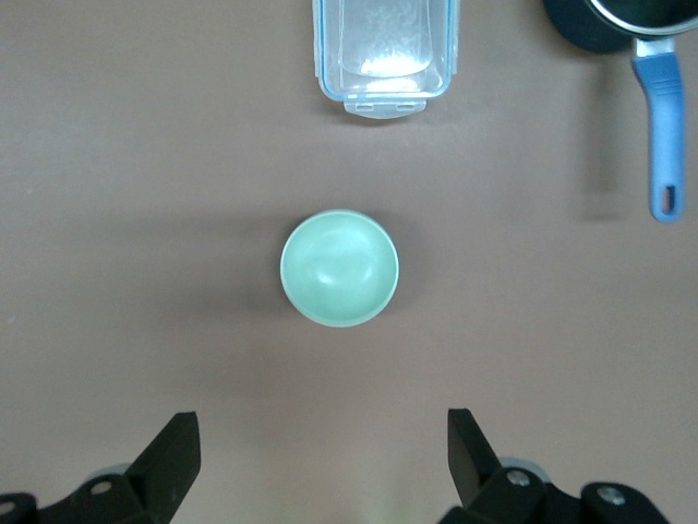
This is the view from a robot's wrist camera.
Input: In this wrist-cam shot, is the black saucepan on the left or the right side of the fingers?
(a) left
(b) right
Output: (b)
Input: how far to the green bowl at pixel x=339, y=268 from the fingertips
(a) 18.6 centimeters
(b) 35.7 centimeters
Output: (b)
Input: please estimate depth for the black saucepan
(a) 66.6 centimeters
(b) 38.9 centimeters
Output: (b)
